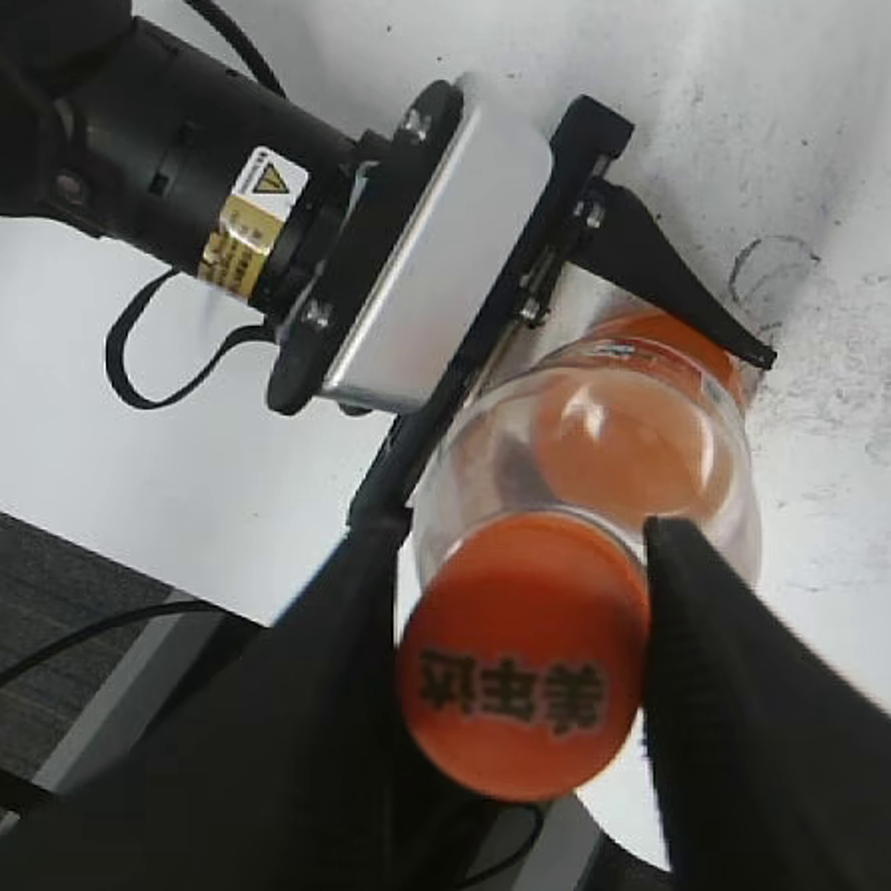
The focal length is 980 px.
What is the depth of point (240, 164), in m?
0.247
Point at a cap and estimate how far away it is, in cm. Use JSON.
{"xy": [522, 646], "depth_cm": 10.7}
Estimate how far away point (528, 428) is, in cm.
15.7
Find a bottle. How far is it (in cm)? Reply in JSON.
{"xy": [616, 434], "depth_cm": 15.5}
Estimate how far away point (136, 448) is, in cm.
38.3
